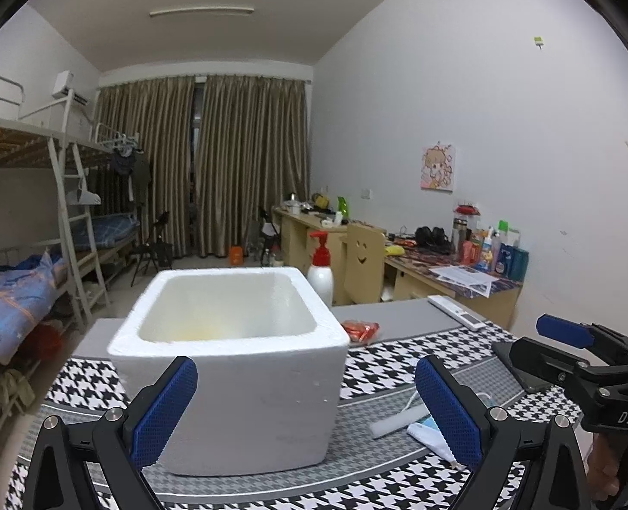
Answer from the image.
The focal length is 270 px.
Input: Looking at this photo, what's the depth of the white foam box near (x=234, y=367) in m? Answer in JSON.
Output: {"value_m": 0.151}
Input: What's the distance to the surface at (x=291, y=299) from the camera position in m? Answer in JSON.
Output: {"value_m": 0.285}
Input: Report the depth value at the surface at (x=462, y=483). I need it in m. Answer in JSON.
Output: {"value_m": 0.168}
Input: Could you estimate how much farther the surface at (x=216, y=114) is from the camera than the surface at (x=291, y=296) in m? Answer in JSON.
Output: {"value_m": 2.923}
